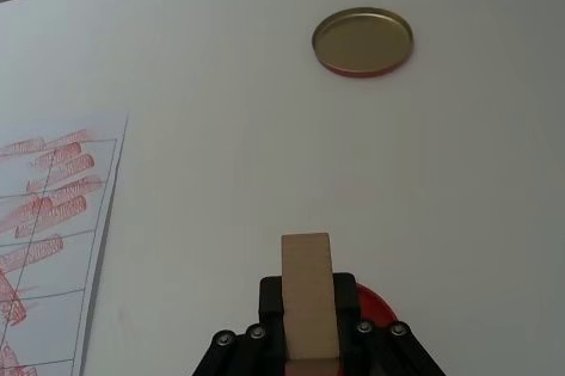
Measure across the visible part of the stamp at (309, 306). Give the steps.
Actual span ≈ 1.7 cm
Edges: (283, 308), (334, 306)
Span in pixels = √((334 - 283)² + (308 - 306)²) = 51 px
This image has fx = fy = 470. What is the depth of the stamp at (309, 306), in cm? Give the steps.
Depth = focal length · actual span / span in pixels = 470 · 1.7 / 51 = 15.7 cm
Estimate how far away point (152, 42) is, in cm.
33.5
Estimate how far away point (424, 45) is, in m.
0.31
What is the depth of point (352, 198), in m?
0.25
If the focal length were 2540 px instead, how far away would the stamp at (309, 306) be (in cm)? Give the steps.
Depth = focal length · actual span / span in pixels = 2540 · 1.7 / 51 = 84.7 cm
